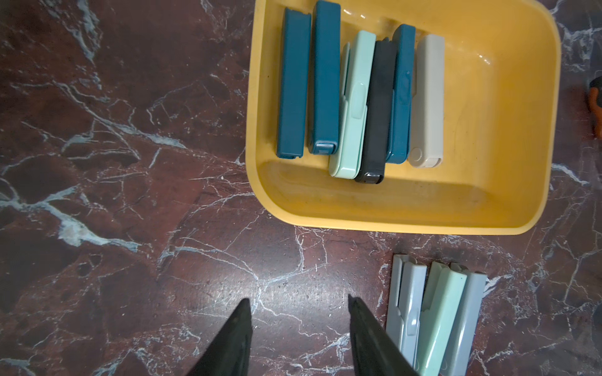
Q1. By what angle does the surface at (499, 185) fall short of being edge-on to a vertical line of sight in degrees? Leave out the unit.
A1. 6

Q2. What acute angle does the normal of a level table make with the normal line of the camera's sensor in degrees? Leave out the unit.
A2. 15

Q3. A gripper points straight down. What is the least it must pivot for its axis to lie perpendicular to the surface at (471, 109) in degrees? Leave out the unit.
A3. 0

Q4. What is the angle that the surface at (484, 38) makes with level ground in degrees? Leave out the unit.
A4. 82

